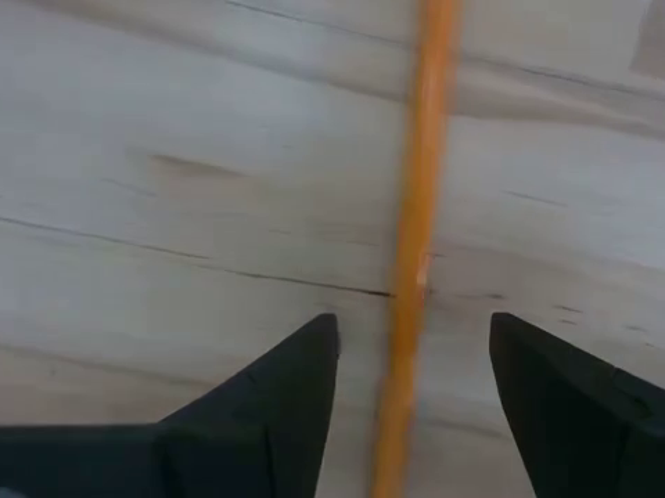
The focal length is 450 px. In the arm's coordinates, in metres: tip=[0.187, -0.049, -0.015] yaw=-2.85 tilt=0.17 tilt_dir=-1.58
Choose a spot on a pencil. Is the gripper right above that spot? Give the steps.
Pencil: pixel (413, 263)
Going straight down, the gripper lands at: (412, 326)
Offset right in the image ≈ 0.000 m
Offset up in the image ≈ 0.016 m
Image right, in the arm's axes = (cos(yaw), sin(yaw)) = (cos(-2.85), sin(-2.85)) = (-0.958, -0.287)
Image up, in the arm's axes = (-sin(yaw), cos(yaw)) = (0.287, -0.958)
Move = offset right × image right + offset up × image up = 0.000 × (-0.958, -0.287) + 0.016 × (0.287, -0.958) = (0.005, -0.015) m
Target = tip + move = (0.187, -0.049) + (0.005, -0.015) = (0.192, -0.064) m
Length of the move = √(0.005² + (-0.015)²) = 0.016 m
Lined up (within 0.02 m)? 0.016 < 0.02, so yes
